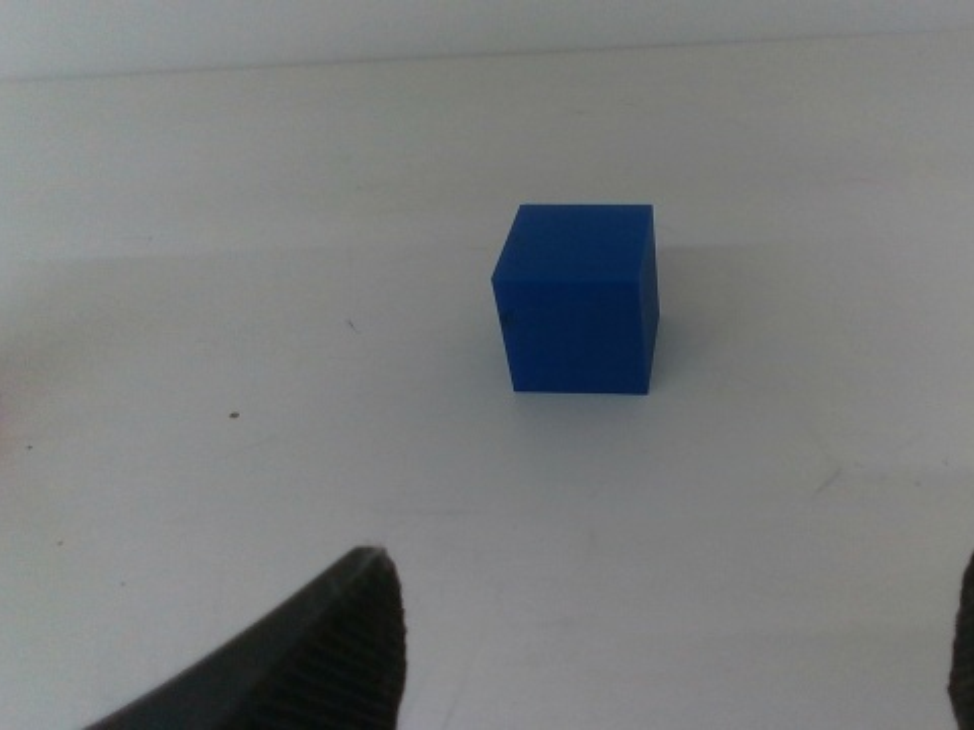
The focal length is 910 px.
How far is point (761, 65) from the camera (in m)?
0.57
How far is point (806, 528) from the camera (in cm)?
28.0
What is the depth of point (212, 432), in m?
0.33
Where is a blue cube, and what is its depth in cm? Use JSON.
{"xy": [575, 299], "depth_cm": 31.1}
